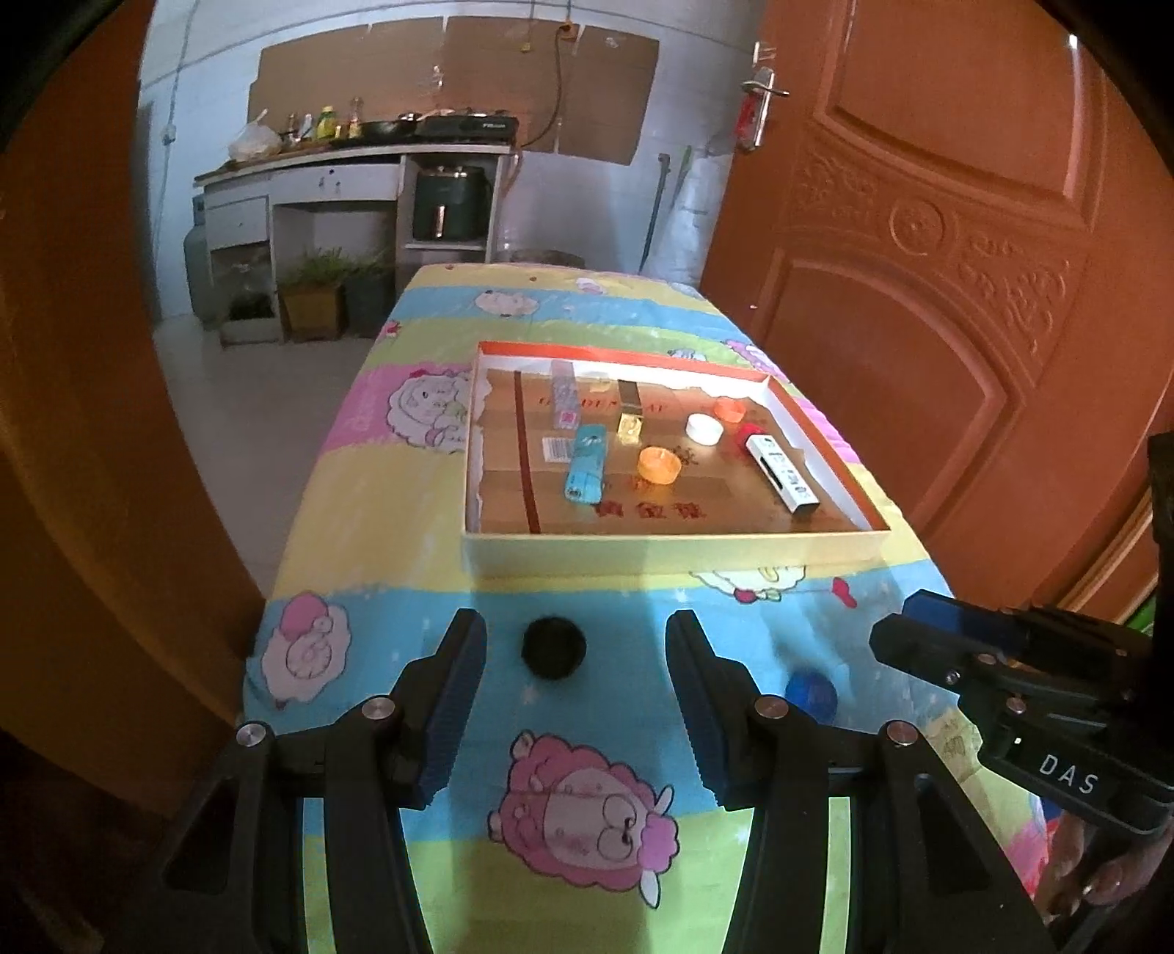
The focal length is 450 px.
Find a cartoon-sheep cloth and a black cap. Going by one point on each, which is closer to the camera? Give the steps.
Cartoon-sheep cloth: pixel (410, 469), depth ≈ 29.1 cm
Black cap: pixel (554, 648), depth ≈ 21.2 cm
Compare the depths: 21.2 < 29.1
Answer: black cap
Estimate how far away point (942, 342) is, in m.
0.448
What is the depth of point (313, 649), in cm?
18.7
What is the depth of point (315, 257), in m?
1.390
